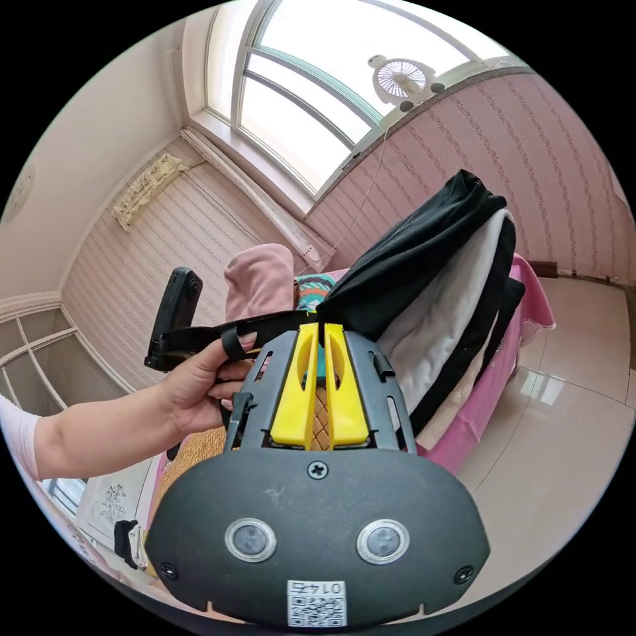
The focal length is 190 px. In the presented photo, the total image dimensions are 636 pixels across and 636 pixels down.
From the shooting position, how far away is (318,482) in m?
0.040

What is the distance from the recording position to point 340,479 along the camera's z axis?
40mm

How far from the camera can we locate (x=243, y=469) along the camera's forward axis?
41 millimetres
